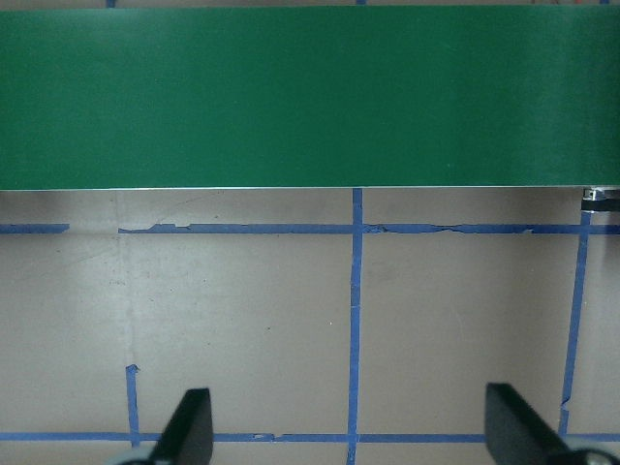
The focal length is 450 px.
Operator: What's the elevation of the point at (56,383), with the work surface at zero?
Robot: About 0 mm
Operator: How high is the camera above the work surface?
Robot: About 465 mm
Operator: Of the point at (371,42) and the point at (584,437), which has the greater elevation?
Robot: The point at (371,42)
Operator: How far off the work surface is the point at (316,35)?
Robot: About 67 mm
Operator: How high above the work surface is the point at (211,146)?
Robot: About 68 mm
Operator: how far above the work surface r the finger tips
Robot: About 316 mm
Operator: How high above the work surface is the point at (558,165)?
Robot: About 71 mm
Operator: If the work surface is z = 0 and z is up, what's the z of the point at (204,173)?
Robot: About 69 mm
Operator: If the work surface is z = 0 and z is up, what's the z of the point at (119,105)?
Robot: About 67 mm
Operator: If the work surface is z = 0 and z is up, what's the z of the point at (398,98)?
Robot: About 67 mm
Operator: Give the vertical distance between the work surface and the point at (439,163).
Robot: About 71 mm
